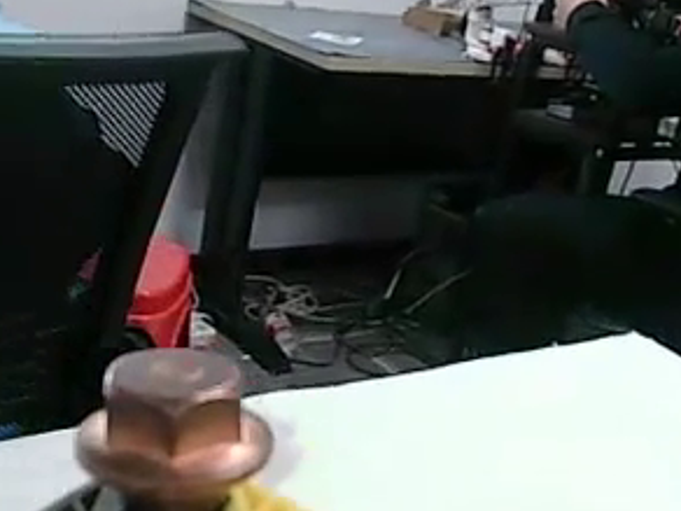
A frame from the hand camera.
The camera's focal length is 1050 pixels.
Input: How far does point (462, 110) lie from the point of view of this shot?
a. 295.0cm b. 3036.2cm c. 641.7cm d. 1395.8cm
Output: a. 295.0cm
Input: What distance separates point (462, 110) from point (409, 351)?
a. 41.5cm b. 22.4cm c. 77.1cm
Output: c. 77.1cm
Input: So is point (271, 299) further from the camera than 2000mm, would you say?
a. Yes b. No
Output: a. Yes
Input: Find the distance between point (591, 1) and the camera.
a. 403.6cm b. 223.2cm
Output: b. 223.2cm
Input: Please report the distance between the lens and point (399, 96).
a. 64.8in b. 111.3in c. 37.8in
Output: b. 111.3in
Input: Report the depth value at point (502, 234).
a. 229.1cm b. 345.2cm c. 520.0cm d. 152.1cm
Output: a. 229.1cm
